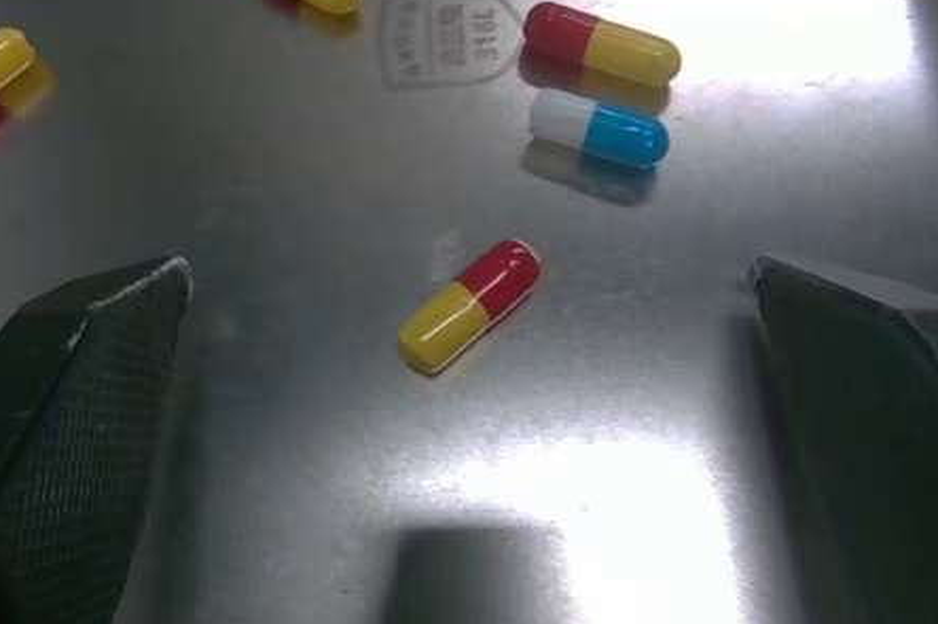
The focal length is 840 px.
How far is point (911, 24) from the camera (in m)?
0.120
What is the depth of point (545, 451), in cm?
9.6
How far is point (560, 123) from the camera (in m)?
0.114
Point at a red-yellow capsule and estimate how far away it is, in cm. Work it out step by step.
Location: (498, 280)
Edge pixels: (405, 360), (532, 252)
Apparent size = sqrt((532 - 405)**2 + (360 - 252)**2) = 167 px
True size ~ 2.1 cm
Depth = focal length * true size / apparent size = 840 * 2.1 / 167 = 10.6 cm
